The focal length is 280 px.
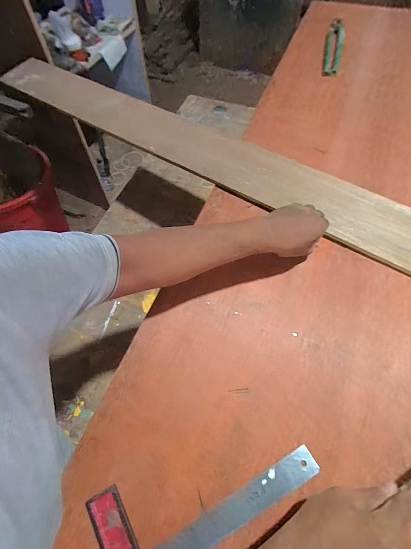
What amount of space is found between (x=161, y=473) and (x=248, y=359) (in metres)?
0.214

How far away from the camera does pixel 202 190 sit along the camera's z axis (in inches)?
37.73

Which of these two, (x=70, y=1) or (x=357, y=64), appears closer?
(x=357, y=64)

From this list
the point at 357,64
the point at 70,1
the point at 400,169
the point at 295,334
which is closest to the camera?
the point at 295,334

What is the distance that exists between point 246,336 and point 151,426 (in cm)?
21.0

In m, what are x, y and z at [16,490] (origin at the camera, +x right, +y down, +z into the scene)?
(-0.188, 0.215, 0.255)

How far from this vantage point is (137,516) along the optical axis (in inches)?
14.13

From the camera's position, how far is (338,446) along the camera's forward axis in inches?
15.84

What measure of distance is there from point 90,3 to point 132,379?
211.5 centimetres

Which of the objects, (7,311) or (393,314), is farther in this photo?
(393,314)

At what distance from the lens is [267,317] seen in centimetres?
50.0

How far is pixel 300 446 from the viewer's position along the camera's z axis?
1.308 ft

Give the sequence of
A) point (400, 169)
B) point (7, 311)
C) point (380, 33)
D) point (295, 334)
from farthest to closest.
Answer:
point (380, 33), point (400, 169), point (295, 334), point (7, 311)

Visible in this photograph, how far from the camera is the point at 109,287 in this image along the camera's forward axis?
364mm

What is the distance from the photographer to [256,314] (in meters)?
0.503

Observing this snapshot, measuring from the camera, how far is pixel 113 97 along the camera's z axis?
84.4cm

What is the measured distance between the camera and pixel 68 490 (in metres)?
0.375

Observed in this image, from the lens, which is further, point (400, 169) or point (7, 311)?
point (400, 169)

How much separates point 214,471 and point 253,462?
0.190ft

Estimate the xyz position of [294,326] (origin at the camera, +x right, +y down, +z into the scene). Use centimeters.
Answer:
(15.0, 9.1, 49.1)

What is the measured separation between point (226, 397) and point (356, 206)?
44.7 centimetres

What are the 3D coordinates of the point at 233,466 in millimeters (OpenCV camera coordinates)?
(39, 275, 388)

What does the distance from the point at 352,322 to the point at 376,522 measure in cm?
27.6
